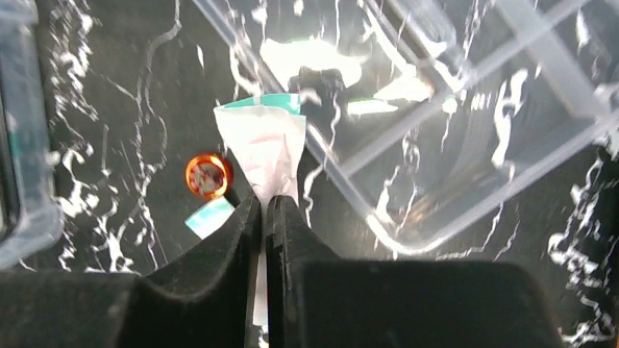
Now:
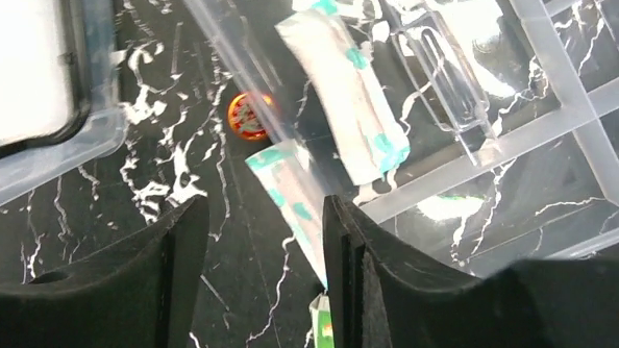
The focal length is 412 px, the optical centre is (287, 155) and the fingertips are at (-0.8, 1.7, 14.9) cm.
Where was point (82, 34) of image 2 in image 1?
[8, 147]
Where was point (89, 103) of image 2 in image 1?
[18, 212]
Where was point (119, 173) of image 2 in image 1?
[58, 261]
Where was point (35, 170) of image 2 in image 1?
out of view
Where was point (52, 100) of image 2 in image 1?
out of view
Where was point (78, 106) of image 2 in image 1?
[7, 218]
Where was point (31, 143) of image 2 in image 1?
out of view
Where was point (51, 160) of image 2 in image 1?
out of view
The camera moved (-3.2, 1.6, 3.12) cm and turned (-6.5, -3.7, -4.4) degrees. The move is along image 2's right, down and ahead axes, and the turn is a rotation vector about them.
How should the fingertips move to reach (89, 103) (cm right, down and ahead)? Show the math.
Match in image 1: (18, 212)
Lens distortion: small
Corrected for the turn = (18, 212) rotated by (6.5, 3.7, 4.4) degrees = (54, 145)
Disparity in y = 145 - 103 = 42 px
Pixels from centre = 145 - 155 = -10 px
Depth = (focal length * move down - pixels from centre * move ahead) / disparity = (412 * 1.6 - (-10) * 3.12) / 42 = (659.2 - (-31.2)) / 42 = 690.4 / 42 = 16.4 cm
Right of the camera = (x - centre x) * depth / focal length = (89 - 287) * 16.4 / 412 = -7.9 cm
Down from the camera = (y - centre y) * depth / focal length = (103 - 155) * 16.4 / 412 = -2.1 cm
Offset = (right, down, depth) - fingertips = (-7.9, -2.1, 16.4) - (-0.8, 1.7, 14.9) = (-7.1, -3.8, 1.5) cm
Between the fingers? no
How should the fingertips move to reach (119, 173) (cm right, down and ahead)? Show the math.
Match in image 1: (58, 261)
Lens distortion: small, but there's too little parallax to triangulate reliably
Depth ~ 23.3 cm
Right of the camera = (x - centre x) * depth / focal length = (119 - 287) * 23.3 / 412 = -9.5 cm
Down from the camera = (y - centre y) * depth / focal length = (173 - 155) * 23.3 / 412 = 1.0 cm
Offset = (right, down, depth) - fingertips = (-9.5, 1.0, 23.3) - (-0.8, 1.7, 14.9) = (-8.7, -0.7, 8.4) cm
Between the fingers? no
